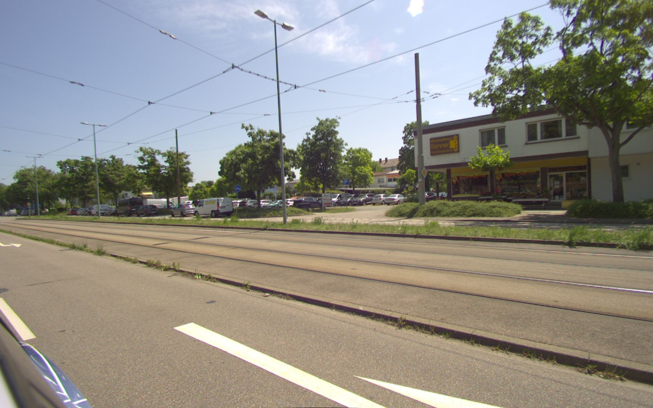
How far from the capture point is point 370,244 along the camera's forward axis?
10545 millimetres

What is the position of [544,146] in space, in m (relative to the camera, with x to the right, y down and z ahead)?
(15.46, -3.78, 23.48)

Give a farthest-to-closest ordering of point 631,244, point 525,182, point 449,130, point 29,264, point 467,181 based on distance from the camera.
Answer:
point 467,181
point 525,182
point 449,130
point 29,264
point 631,244

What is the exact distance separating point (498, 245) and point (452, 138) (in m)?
20.1

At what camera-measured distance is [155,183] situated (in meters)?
45.9

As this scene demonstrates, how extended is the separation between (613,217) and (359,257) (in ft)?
46.0

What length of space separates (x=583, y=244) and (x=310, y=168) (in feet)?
92.8

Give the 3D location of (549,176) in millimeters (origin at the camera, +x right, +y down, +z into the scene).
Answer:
(17038, -1942, 25363)

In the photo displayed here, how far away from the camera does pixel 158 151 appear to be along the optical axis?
48.1 meters

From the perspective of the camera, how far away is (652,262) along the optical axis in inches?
251

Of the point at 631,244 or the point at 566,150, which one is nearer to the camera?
the point at 631,244

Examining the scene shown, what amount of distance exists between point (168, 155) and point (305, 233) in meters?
38.5

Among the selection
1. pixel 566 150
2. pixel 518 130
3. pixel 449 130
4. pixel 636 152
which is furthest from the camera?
pixel 449 130

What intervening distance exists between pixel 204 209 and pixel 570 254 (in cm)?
3229

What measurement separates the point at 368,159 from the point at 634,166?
3769 cm

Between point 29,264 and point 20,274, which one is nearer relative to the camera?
point 20,274

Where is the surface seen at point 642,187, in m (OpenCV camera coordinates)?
(20.52, -0.93, 21.69)

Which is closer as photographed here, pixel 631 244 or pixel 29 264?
pixel 631 244

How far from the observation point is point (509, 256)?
7.68 m

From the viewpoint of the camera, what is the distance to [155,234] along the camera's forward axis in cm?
1808

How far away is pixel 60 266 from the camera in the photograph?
9.31m

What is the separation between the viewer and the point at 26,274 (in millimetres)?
8167

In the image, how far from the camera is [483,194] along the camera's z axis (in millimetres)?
27464
